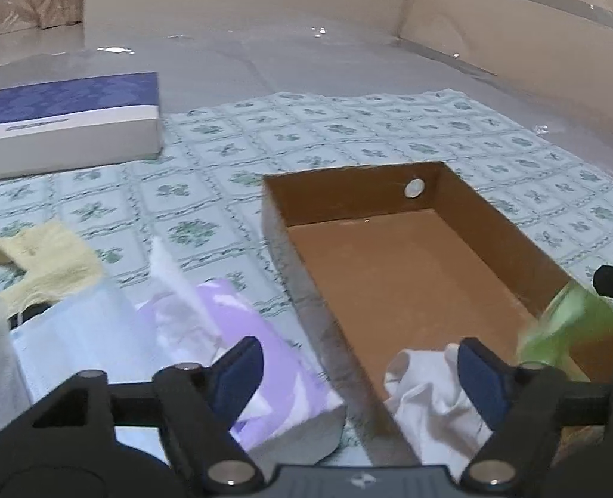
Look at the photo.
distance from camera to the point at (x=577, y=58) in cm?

Maybe 104.1 centimeters.

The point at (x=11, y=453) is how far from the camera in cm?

Its depth is about 5.9 centimeters.

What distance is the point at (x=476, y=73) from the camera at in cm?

That's 129.3 centimeters.

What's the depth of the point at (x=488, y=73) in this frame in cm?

That's 131.9 centimeters.

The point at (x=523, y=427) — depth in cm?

6.8 centimeters, roughly.

